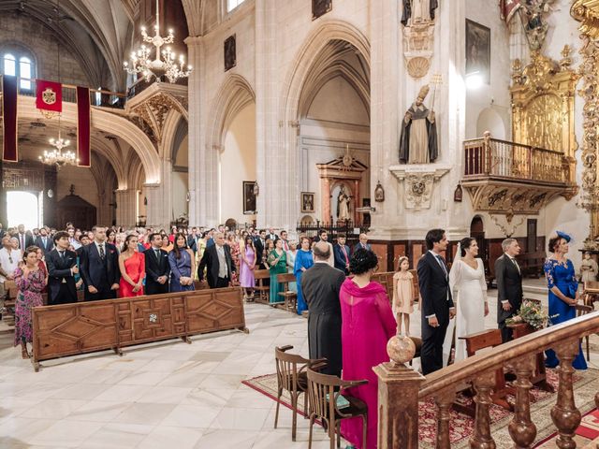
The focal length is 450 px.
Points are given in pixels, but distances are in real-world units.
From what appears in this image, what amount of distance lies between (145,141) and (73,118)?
3.27 metres

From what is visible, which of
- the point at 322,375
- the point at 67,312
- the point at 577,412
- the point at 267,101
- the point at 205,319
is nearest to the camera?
the point at 577,412

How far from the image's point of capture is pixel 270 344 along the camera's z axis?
6504 mm

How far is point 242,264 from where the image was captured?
10289 mm

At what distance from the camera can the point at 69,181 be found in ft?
92.2

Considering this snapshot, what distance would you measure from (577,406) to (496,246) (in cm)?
839

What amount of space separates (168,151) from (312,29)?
1090cm

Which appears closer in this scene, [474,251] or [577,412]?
[577,412]

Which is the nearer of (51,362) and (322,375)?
(322,375)

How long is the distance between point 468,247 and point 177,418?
3328mm

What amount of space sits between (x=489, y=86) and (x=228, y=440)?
12245 millimetres

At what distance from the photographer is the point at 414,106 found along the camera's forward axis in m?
10.9

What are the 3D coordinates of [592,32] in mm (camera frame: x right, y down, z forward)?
(7366, -4829, 11281)

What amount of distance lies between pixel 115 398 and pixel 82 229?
86.5ft

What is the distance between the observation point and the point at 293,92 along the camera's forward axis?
15.0m

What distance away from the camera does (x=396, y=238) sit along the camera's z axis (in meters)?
11.1

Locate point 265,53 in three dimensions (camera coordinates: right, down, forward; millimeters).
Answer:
(-1174, -5868, 15438)

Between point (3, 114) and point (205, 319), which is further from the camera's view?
point (3, 114)

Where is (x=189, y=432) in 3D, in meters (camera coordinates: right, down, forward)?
(-0.92, 1.75, 3.78)

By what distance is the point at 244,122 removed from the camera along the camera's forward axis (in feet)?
64.7

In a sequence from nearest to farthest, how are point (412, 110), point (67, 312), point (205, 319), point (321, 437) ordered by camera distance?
point (321, 437)
point (67, 312)
point (205, 319)
point (412, 110)

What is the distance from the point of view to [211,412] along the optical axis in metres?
4.19

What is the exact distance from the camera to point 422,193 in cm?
1098
